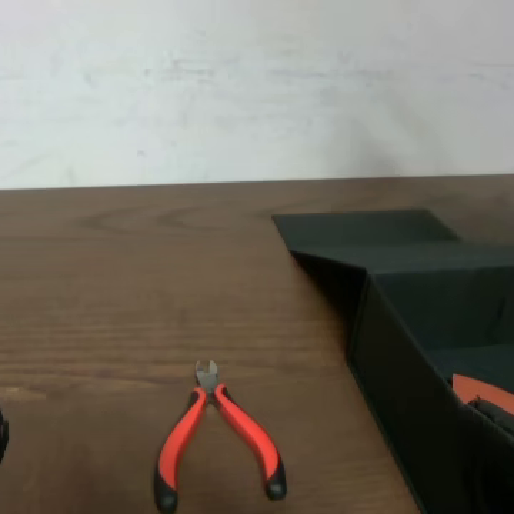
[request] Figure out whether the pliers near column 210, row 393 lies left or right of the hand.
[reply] Looks like left.
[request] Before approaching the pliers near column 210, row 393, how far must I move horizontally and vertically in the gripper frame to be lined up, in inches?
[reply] You'd move 0.5 inches to the left and 5.8 inches down.
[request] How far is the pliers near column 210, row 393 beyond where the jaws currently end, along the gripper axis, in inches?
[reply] Approximately 6.7 inches.
